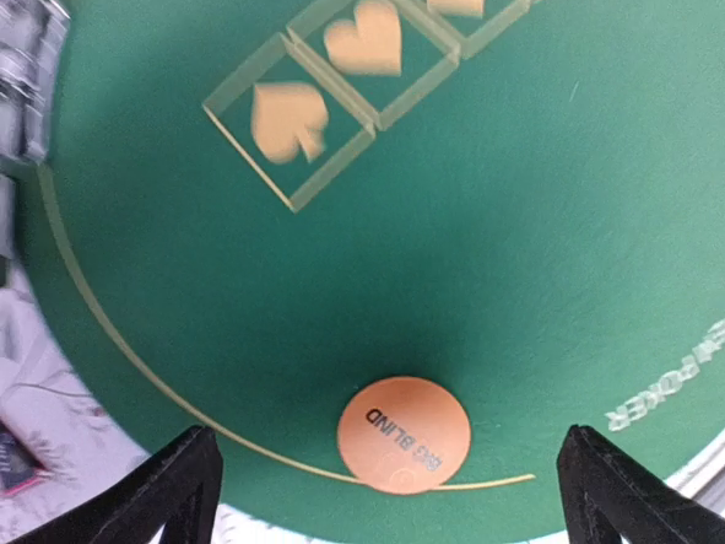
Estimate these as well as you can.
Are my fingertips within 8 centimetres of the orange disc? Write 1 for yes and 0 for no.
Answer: 1
